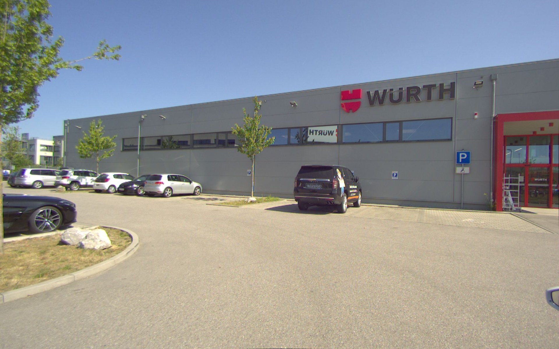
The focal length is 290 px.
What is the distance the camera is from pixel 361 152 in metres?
16.6

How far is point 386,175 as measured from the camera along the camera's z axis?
16.0 metres

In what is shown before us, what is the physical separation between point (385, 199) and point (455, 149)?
422 cm

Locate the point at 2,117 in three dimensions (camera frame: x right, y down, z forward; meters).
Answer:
(-4.82, -0.98, 4.95)

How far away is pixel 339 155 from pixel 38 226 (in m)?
14.1

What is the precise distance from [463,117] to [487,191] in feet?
12.1

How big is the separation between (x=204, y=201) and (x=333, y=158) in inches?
313

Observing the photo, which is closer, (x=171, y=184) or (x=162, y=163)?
(x=171, y=184)

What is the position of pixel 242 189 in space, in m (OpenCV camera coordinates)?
(-2.80, 0.88, 20.36)

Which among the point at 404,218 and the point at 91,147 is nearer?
the point at 404,218

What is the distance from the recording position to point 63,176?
22031 millimetres

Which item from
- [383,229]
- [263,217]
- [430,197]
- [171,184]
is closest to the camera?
[383,229]

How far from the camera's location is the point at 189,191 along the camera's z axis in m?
20.0

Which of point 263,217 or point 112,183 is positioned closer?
point 263,217

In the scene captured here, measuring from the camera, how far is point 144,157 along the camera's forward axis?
24901 mm

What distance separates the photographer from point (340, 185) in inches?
456

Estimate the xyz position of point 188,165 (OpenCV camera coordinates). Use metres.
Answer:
(-7.36, -0.84, 22.63)

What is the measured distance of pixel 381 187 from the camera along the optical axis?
52.9 feet

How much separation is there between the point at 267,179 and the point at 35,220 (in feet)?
44.5

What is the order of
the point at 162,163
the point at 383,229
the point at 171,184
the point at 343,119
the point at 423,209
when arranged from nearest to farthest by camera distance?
the point at 383,229, the point at 423,209, the point at 343,119, the point at 171,184, the point at 162,163

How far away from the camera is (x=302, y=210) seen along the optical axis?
11.9 m

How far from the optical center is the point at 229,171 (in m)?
20.8

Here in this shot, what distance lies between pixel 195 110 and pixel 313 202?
46.9 ft
